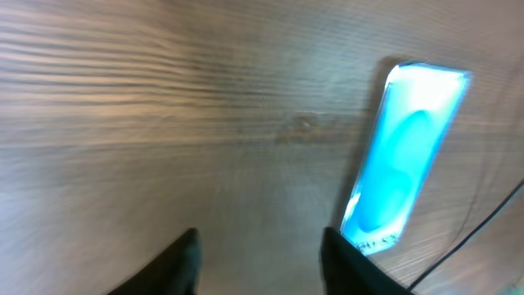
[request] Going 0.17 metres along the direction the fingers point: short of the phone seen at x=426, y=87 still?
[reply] no
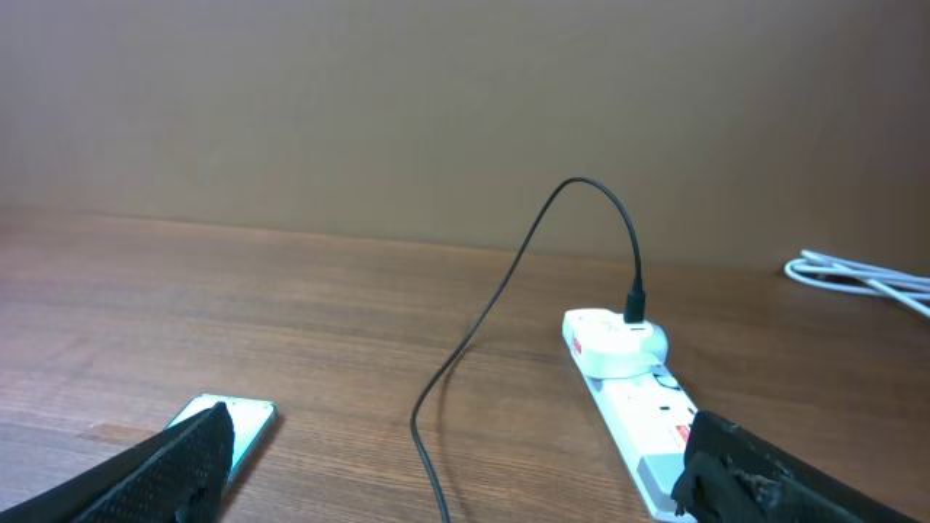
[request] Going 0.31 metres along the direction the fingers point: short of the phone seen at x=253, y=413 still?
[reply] no
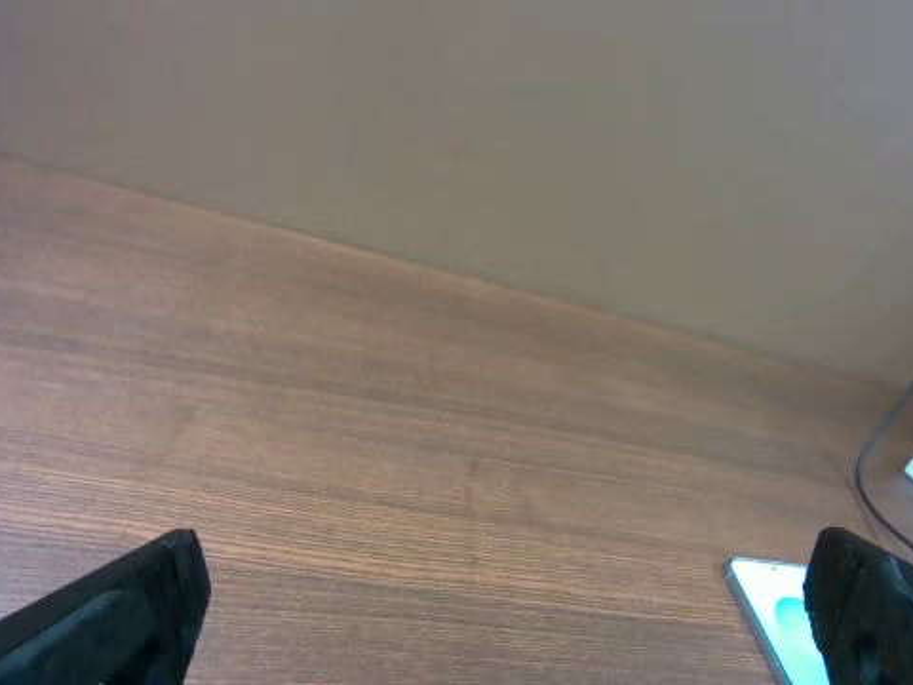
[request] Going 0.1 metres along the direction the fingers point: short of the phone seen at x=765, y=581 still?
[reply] yes
